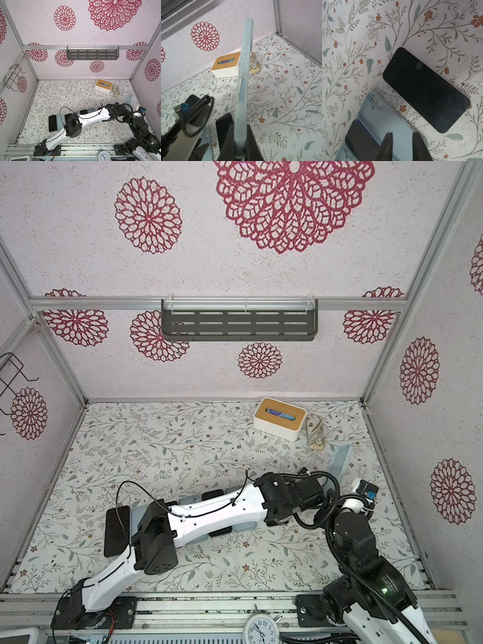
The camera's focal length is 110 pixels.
(1) Which one is deeper in the image, the spot at pixel (467, 21) or the spot at pixel (389, 113)? Reply in plain English.
Solution: That would be the spot at pixel (389, 113).
(2) Which one is deeper in the image, the phone seen at (426, 89) or the spot at pixel (332, 20)? Reply in plain English.
Solution: That would be the spot at pixel (332, 20).
(3) Which one is deeper in the image, the spot at pixel (478, 139) or the spot at pixel (401, 1)? Reply in plain English.
Solution: That would be the spot at pixel (401, 1).
(4) Which one is deeper in the image, the spot at pixel (447, 41) or the spot at pixel (340, 48)? Reply in plain English.
Solution: That would be the spot at pixel (340, 48).
(5) Distance between the phone seen at (426, 89) and the spot at pixel (332, 20) please
Reply in plain English.
Solution: Best guess: 30 centimetres.
